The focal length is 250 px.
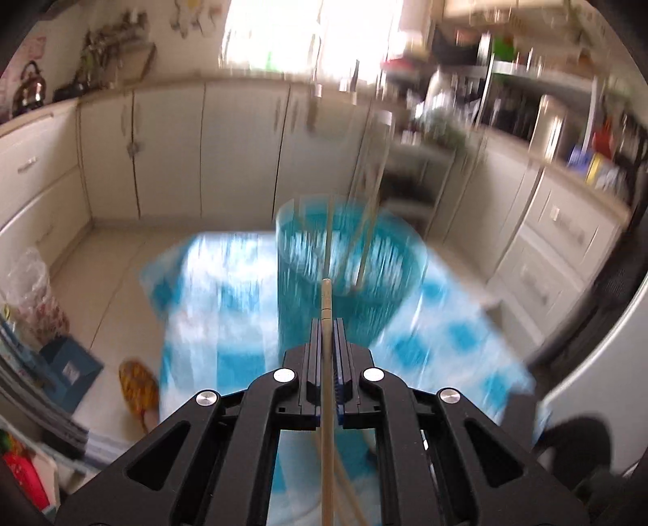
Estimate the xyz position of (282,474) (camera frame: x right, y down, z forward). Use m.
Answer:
(-0.035, 0.189, 0.160)

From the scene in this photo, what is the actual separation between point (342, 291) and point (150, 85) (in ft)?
3.968

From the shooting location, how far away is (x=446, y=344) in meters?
0.324

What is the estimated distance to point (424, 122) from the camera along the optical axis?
0.844 meters

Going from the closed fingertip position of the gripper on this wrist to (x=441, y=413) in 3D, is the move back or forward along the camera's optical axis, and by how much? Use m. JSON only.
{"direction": "back", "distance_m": 0.075}

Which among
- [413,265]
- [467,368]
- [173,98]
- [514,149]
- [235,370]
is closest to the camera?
[413,265]

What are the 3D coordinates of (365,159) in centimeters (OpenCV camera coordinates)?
(19.9, -48.2, 108.2)

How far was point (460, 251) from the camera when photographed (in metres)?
0.954

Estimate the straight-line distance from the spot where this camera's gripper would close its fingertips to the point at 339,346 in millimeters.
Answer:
34

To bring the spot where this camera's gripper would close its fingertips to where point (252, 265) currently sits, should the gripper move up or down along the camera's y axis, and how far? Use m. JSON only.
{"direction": "up", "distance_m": 0.031}

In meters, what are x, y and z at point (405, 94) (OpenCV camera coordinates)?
(0.450, -0.914, 1.077)

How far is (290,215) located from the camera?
0.731 ft

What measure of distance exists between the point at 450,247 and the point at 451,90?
2.717 ft

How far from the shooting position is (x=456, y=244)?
3.209 ft

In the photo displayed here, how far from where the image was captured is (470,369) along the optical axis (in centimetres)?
28.8

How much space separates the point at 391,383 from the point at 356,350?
1.07 inches

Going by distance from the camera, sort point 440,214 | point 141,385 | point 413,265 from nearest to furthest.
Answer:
point 413,265, point 141,385, point 440,214

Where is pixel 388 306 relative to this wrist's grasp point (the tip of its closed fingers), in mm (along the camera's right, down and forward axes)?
(50, -2, 51)

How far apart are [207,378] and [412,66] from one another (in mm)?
1616

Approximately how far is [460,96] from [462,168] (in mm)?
469

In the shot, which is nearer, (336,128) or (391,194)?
(336,128)

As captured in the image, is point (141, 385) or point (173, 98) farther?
point (173, 98)

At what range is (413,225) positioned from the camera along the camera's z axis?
1211 mm

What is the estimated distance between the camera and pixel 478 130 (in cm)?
77.4

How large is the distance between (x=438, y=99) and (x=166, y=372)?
122.3 centimetres

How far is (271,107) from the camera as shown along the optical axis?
0.894 m
